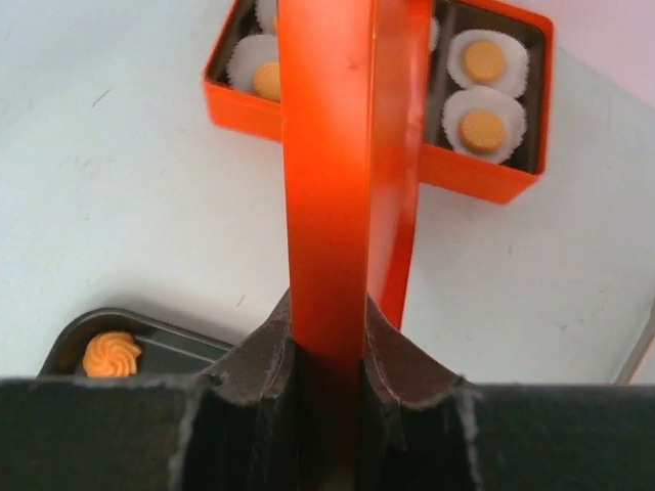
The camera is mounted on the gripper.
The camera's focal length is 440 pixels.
**Question:** Can you tell how far the orange lid at column 336, row 153 is from the camera (cm)? Format: JSON
**Answer:** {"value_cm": 7.5}

**Question:** Can you tell how far pixel column 293, row 79 is from the camera (cm)? Format: JSON
**Answer:** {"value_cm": 7.2}

**Question:** Can you tell how far pixel column 582, row 339 is from the camera (cm)? Format: JSON
**Answer:** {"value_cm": 41.3}

**Question:** Can you tell how far pixel column 220, row 202 is from the camera (cm)? Format: JSON
**Answer:** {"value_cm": 40.5}

**Question:** Can you tell how far pixel column 86, row 213 is from the camera (cm)? Format: JSON
**Answer:** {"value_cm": 38.4}

**Question:** Can you tell how far pixel column 598, row 74 is from the camera (cm)? Format: JSON
**Answer:** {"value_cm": 52.0}

**Question:** How far away from the viewer does pixel column 257, row 163 sit (cm)? Format: JSON
**Answer:** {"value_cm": 42.2}

